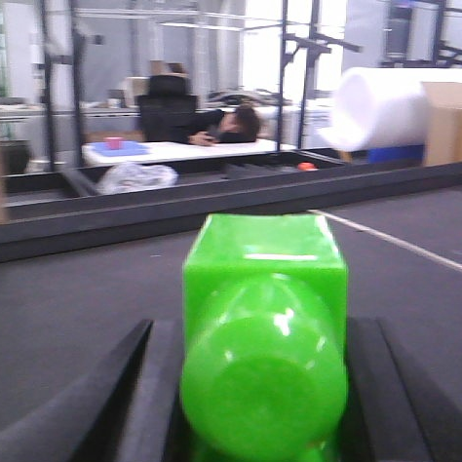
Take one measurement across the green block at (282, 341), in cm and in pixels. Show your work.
Actual size ≈ 3.1 cm
Edges: (184, 341), (345, 341)
Size in pixels = 345 - 184 = 161 px
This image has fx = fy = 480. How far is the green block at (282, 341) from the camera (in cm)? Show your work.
Distance from the camera = focal length * actual size / size in pixels = 480 * 3.1 / 161 = 9.2 cm
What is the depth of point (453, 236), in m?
1.152
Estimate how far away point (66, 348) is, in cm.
69.3
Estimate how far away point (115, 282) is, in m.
0.884
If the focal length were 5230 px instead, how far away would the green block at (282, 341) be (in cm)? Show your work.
Distance from the camera = focal length * actual size / size in pixels = 5230 * 3.1 / 161 = 100.7 cm
